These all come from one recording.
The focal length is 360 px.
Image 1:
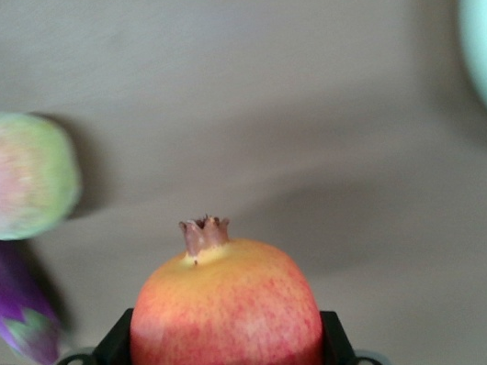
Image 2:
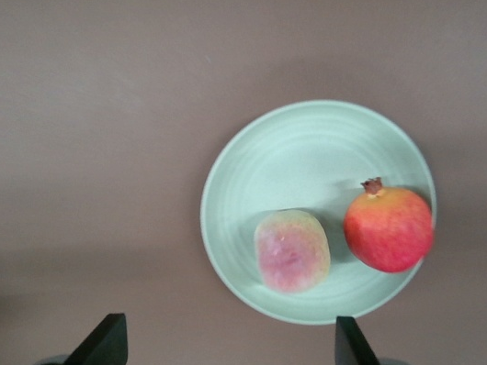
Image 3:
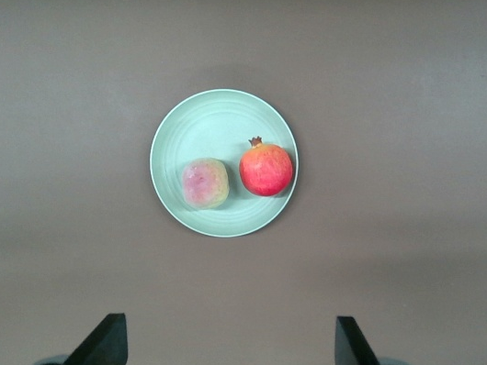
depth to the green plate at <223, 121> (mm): 558
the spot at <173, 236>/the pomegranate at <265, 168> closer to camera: pomegranate at <265, 168>
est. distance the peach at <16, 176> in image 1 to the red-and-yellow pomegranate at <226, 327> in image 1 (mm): 161
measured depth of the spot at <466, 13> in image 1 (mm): 218
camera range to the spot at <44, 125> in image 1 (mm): 226
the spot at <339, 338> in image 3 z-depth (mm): 137
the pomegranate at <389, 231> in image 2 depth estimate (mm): 289
